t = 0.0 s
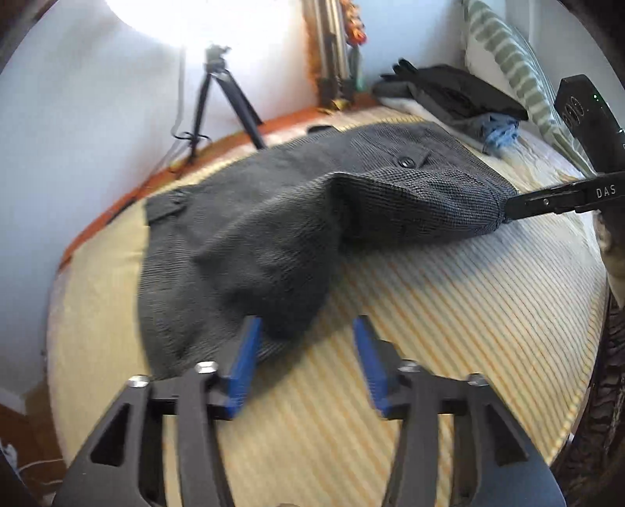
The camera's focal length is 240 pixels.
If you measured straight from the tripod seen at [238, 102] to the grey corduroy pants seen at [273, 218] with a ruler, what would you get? around 8.9 inches
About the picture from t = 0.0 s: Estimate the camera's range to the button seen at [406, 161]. around 9.2 inches
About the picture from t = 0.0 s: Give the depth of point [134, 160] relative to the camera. around 12.7 inches
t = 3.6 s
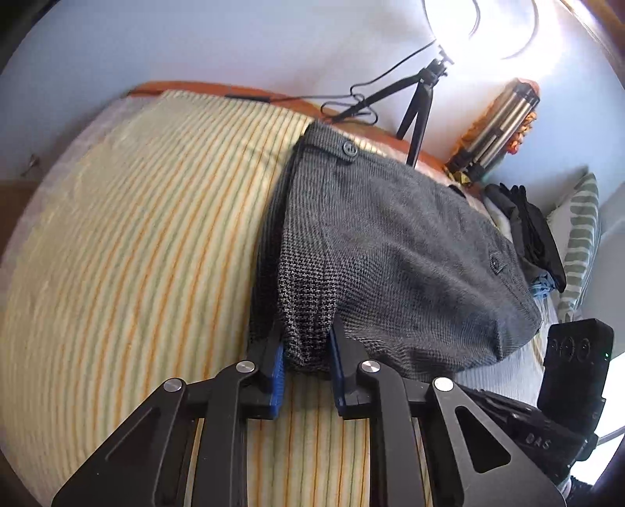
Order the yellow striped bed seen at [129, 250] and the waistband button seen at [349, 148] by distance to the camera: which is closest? the yellow striped bed
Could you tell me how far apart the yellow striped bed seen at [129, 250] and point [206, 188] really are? around 3.4 inches
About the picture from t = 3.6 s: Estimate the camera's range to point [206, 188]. around 7.5 inches
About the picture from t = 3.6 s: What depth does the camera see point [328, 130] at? around 9.4 inches
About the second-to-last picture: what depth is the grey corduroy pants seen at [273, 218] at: around 6.3 inches
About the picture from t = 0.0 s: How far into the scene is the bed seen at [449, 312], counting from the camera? around 6.4 inches
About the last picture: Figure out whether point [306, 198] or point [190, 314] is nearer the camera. point [190, 314]
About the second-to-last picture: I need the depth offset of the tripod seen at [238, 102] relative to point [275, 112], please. around -5.6 inches
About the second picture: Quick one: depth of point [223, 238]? around 6.8 inches
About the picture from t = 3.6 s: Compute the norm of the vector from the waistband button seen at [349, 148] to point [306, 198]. around 4.2 inches
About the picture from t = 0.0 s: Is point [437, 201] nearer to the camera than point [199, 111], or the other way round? point [437, 201]
